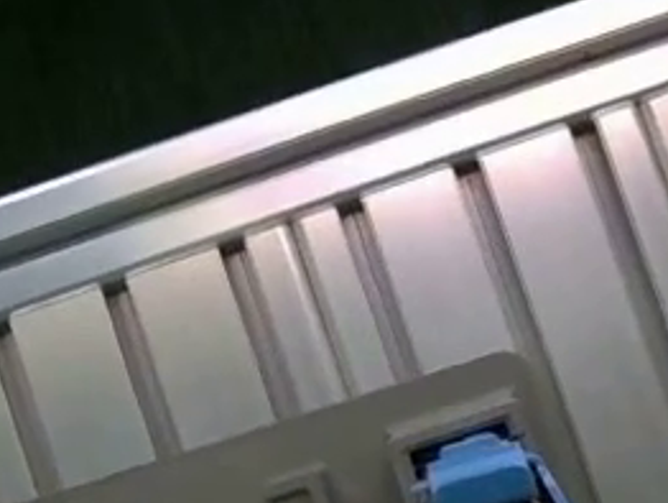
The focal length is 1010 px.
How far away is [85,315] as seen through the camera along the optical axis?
33.3 cm

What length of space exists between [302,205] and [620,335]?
4.34 inches

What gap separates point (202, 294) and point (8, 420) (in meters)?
0.07

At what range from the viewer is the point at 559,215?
320mm

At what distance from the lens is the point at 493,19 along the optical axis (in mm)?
1170

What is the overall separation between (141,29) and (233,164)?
36.51 inches

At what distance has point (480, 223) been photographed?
0.33 meters

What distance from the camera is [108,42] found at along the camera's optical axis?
1217 mm

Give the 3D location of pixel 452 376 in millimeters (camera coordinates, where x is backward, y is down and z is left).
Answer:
(-311, 39, -37)

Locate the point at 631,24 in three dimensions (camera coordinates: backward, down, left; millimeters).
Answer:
(-324, -74, -96)

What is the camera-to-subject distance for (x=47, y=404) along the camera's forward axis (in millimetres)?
330

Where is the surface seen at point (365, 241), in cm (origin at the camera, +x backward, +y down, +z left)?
(-33.2, -0.3, -1.1)

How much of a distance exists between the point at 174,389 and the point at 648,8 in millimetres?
195

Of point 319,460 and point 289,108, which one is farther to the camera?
point 289,108

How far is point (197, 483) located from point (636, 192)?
166 mm

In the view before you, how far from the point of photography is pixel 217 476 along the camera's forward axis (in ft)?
1.03

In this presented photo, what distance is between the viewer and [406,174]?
329 millimetres

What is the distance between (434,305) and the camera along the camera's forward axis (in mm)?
321

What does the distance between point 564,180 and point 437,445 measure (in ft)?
0.31
